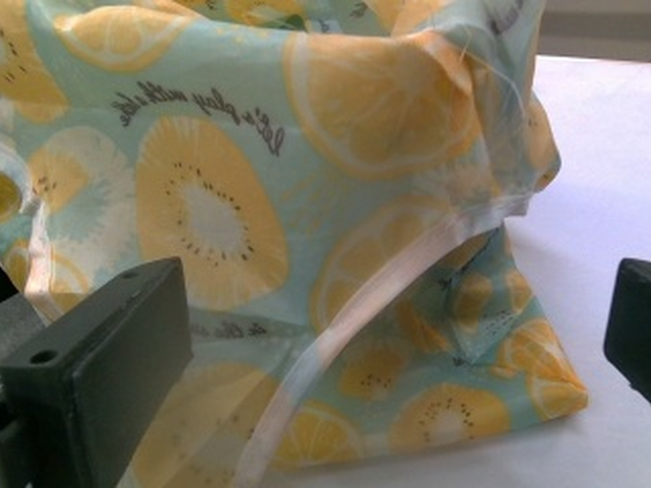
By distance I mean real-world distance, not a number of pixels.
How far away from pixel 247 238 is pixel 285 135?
0.086ft

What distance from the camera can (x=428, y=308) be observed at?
0.207 metres

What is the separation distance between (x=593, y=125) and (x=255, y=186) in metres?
0.349

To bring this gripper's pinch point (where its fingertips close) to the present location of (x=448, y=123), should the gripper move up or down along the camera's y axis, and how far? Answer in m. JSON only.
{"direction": "up", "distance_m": 0.035}

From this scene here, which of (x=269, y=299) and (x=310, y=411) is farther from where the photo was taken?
(x=310, y=411)

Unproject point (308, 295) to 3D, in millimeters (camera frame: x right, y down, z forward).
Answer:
(-4, 12, 106)

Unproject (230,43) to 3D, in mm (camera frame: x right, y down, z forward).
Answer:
(-19, -41, 92)

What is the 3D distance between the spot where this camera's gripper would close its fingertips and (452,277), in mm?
107

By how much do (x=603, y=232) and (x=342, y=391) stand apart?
7.20 inches

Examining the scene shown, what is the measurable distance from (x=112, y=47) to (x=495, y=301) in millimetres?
181

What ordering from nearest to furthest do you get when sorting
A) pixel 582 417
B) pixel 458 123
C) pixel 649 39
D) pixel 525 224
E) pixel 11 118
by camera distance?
pixel 458 123
pixel 11 118
pixel 582 417
pixel 525 224
pixel 649 39

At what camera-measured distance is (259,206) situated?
10.2 cm

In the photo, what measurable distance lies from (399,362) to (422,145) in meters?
0.121

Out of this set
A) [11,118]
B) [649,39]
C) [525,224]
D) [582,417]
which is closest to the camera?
[11,118]

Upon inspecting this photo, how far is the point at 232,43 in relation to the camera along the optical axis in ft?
0.301

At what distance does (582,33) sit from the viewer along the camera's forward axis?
1372mm

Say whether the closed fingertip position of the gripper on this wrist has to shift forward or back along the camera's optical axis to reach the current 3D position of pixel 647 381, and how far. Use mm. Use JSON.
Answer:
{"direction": "back", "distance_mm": 32}

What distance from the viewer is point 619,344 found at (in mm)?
86

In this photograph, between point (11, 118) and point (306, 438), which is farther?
point (306, 438)

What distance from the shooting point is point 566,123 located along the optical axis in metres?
0.359

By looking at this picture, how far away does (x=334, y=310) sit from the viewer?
0.107m

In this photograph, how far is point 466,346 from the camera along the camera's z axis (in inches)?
7.76

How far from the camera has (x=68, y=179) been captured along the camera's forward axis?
0.393 ft

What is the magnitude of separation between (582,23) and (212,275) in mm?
1672

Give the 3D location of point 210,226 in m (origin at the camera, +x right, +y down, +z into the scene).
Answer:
(-0.027, -0.004, 0.108)

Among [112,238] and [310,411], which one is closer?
[112,238]

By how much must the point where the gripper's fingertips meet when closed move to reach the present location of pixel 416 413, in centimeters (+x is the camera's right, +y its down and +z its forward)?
(2.2, 6.5, 7.1)
